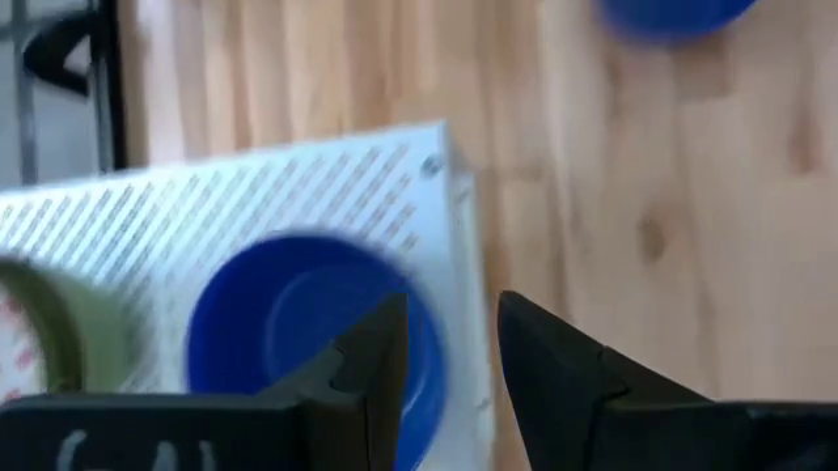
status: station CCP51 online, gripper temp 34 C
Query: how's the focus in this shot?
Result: The whole scene is blurry, though the gripper fingers are somewhat sharper than the rest.
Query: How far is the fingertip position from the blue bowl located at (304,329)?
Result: about 5.3 inches
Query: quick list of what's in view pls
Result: black gripper fingers, blue bowl, white slotted rack, green-rimmed item, wood surface, another blue item, dark wire frame
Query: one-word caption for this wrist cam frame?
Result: Tabletop
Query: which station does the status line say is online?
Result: station CCP51
